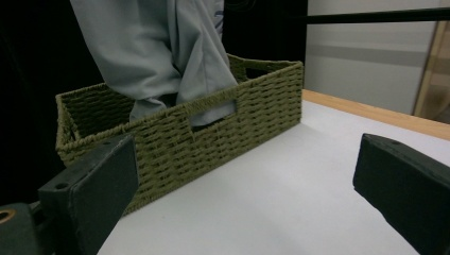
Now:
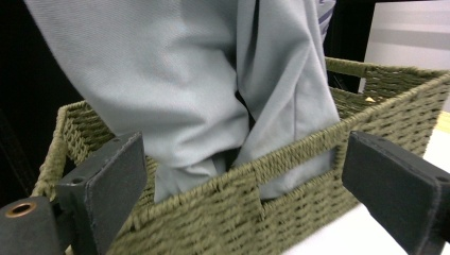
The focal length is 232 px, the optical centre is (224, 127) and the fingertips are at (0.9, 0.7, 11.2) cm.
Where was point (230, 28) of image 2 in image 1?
[166, 29]
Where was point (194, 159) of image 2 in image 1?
[152, 94]
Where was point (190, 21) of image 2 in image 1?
[145, 26]
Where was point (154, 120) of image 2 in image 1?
[131, 73]
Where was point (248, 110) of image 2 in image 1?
[180, 73]
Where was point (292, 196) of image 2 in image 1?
[210, 128]
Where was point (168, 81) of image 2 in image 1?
[136, 54]
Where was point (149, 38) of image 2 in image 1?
[126, 33]
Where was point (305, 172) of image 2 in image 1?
[215, 113]
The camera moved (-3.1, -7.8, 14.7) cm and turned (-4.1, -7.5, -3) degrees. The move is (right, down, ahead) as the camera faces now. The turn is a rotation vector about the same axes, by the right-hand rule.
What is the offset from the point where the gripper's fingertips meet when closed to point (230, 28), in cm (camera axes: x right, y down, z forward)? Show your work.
Same point in image 1: (166, 29)
Lens distortion: small
Corrected for the turn = (166, 29) rotated by (4.1, 7.5, 3) degrees = (202, 9)
Disparity in x = 202 - 230 = -28 px
Pixels from centre = 202 - 224 = -22 px
Depth = (focal length · move right - pixels from centre · move ahead) / disparity = (232 · (-3.1) - (-22) · 14.7) / (-28) = (-719.2 - (-323.4)) / (-28) = -395.8 / (-28) = 14.1 cm
Right of the camera = (x - centre x) · depth / focal length = (230 - 224) · 14.1 / 232 = 0.4 cm
Down from the camera = (y - centre y) · depth / focal length = (28 - 127) · 14.1 / 232 = -6.0 cm
From the fingertips = (right, down, depth) - fingertips = (0.4, -6.0, 14.1) - (0.9, 0.7, 11.2) = (-0.5, -6.7, 2.9) cm
If I closed now, would that point be between the fingertips? no
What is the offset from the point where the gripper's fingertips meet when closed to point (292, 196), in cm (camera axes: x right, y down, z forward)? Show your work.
Same point in image 1: (210, 128)
Lens distortion: small
Corrected for the turn = (210, 128) rotated by (4.1, 7.5, 3) degrees = (241, 111)
Disparity in y = 111 - 196 = -85 px
Pixels from centre = 111 - 127 = -16 px
Depth = (focal length · move down - pixels from centre · move ahead) / disparity = (232 · (-7.8) - (-16) · 14.7) / (-85) = (-1809.6 - (-235.2)) / (-85) = -1574.4 / (-85) = 18.5 cm
Right of the camera = (x - centre x) · depth / focal length = (292 - 224) · 18.5 / 232 = 5.4 cm
Down from the camera = (y - centre y) · depth / focal length = (196 - 127) · 18.5 / 232 = 5.5 cm
From the fingertips = (right, down, depth) - fingertips = (5.4, 5.5, 18.5) - (0.9, 0.7, 11.2) = (4.5, 4.8, 7.3) cm
If I closed now, would that point be between the fingertips? no
